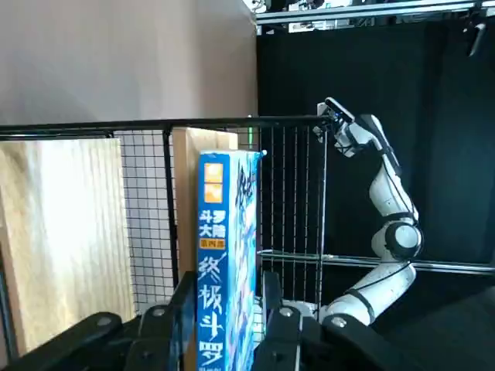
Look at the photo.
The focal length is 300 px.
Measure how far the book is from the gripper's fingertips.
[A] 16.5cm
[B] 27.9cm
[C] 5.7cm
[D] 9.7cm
[C]
